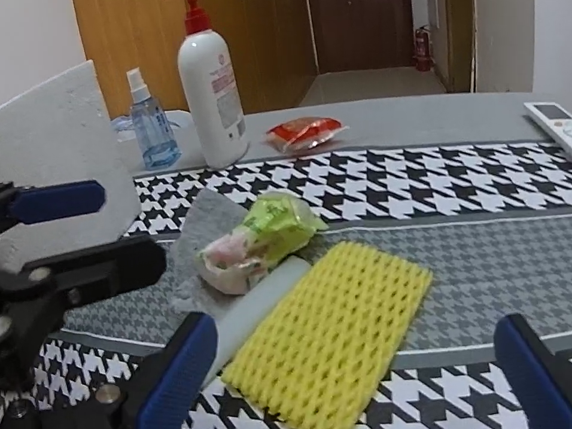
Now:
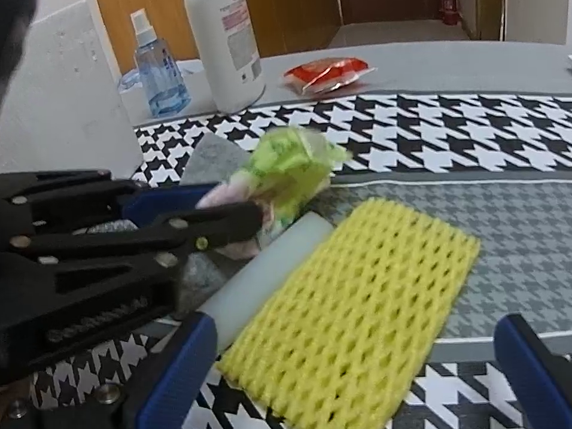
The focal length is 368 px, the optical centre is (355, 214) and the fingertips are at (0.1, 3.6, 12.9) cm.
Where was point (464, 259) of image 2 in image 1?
[419, 287]
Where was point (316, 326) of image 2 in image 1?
[301, 342]
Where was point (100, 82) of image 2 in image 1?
[105, 137]
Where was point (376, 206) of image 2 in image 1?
[346, 248]
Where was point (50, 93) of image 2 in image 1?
[61, 144]
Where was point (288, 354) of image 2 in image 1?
[279, 365]
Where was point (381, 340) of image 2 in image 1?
[353, 351]
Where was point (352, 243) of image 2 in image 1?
[327, 278]
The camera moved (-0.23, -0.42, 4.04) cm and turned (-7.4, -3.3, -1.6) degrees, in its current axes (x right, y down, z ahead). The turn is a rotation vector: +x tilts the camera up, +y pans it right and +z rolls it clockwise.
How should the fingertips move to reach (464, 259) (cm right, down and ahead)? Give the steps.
Same point in image 1: (419, 287)
Lens distortion: too large to triangulate
Depth ≈ 15.7 cm
Right of the camera ≈ 4.9 cm
Down from the camera ≈ 2.0 cm
Offset = (right, down, depth) - fingertips = (4.9, 2.0, 15.7) - (0.1, 3.6, 12.9) = (4.8, -1.6, 2.8) cm
If I closed now, would that point be between the fingertips? no
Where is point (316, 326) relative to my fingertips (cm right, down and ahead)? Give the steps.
Same point in image 1: (301, 342)
Lens distortion: too large to triangulate
Depth ≈ 13.9 cm
Right of the camera ≈ -1.5 cm
Down from the camera ≈ 4.4 cm
Offset = (right, down, depth) - fingertips = (-1.5, 4.4, 13.9) - (0.1, 3.6, 12.9) = (-1.6, 0.8, 1.0) cm
If I closed now, would that point be between the fingertips? maybe
